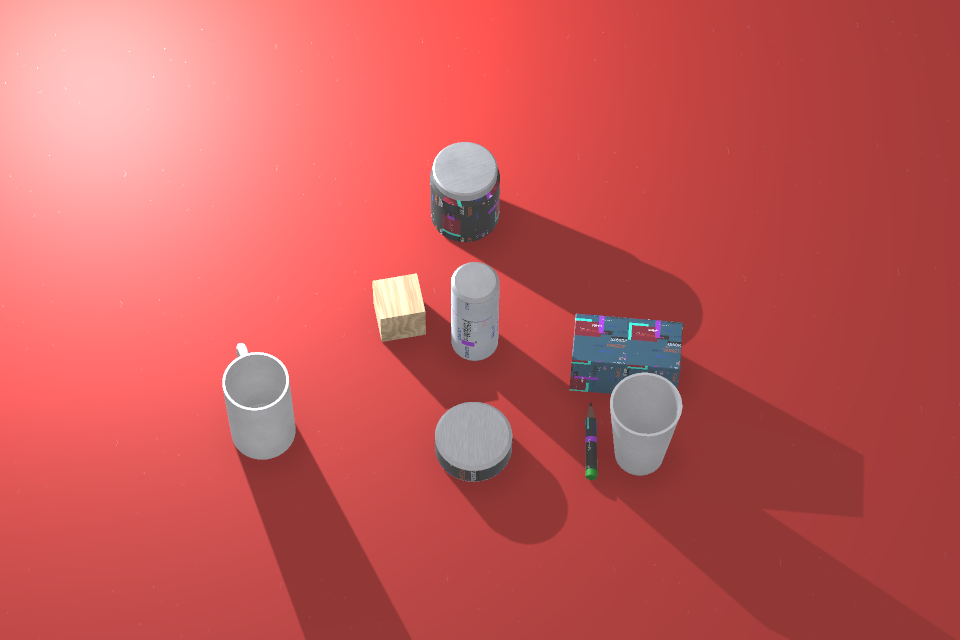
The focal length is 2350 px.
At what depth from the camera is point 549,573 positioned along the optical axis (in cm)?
252.8

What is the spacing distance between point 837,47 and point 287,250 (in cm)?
72.5

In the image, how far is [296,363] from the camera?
2657 millimetres

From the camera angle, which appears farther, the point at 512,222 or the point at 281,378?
the point at 512,222

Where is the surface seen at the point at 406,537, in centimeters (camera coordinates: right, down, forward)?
(-8.0, 23.5, 254.8)

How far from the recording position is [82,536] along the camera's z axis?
2.547 metres

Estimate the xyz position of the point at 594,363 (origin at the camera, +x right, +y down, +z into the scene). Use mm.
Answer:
(126, 48, 2583)

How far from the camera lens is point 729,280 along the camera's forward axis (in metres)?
2.716

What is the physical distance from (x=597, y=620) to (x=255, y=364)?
0.460 metres

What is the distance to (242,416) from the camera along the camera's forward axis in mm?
2514

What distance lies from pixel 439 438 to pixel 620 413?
0.199 m

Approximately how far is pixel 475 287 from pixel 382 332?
0.505 feet

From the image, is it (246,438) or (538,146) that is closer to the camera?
(246,438)

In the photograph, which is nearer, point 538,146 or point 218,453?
point 218,453

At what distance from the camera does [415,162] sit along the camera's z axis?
9.176ft

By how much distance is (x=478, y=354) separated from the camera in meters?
2.644

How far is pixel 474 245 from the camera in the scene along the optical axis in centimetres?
273.8

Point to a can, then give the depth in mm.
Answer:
(473, 441), 2569 mm
